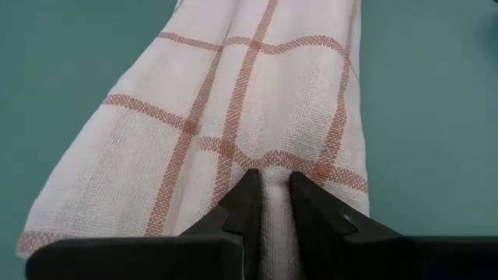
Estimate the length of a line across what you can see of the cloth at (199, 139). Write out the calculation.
Actual size ≈ 12.5 cm
Edge pixels: (75, 139), (363, 139)
Apparent size = 363 - 75 = 288 px
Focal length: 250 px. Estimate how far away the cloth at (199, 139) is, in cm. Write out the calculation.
Distance from the camera = focal length × actual size / apparent size = 250 × 12.5 / 288 = 10.9 cm
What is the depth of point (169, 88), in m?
0.129
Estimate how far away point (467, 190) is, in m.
0.117
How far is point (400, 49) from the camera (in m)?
0.144
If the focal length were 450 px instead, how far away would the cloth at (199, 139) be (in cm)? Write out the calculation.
Distance from the camera = focal length × actual size / apparent size = 450 × 12.5 / 288 = 19.5 cm
